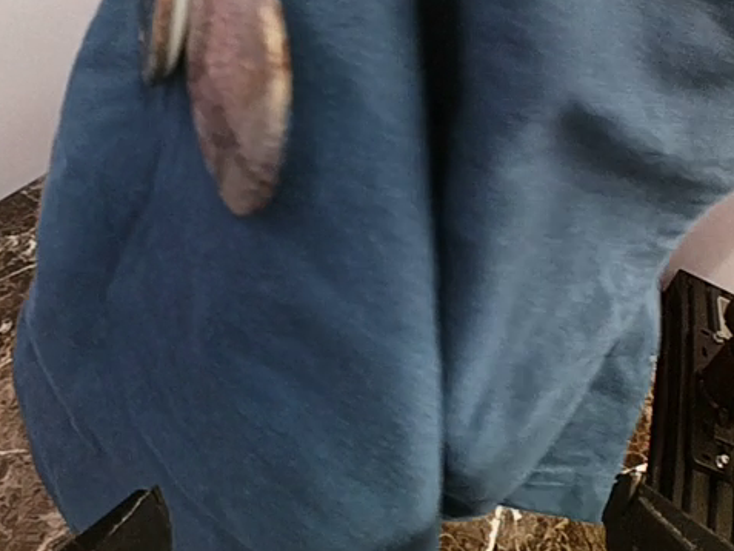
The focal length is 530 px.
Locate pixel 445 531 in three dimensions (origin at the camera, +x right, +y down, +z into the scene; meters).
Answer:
(0.054, 0.178, 0.336)

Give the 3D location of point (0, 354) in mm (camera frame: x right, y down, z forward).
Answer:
(-302, 69, 361)

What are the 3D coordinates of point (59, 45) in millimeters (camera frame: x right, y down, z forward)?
(-346, -253, 482)

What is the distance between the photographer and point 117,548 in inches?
3.13

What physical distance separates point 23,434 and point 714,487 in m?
0.572

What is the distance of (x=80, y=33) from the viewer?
500mm

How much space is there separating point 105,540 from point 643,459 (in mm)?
447

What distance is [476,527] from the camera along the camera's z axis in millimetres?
342

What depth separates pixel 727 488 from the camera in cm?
37.9

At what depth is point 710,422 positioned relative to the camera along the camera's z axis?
424mm

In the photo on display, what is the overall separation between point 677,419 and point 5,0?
77.8 centimetres

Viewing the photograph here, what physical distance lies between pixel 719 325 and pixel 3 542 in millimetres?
734

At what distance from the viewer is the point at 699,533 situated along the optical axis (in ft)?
0.206

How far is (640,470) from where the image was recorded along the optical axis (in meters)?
0.392

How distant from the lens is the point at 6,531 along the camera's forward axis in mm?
266

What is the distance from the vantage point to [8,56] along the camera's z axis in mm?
429
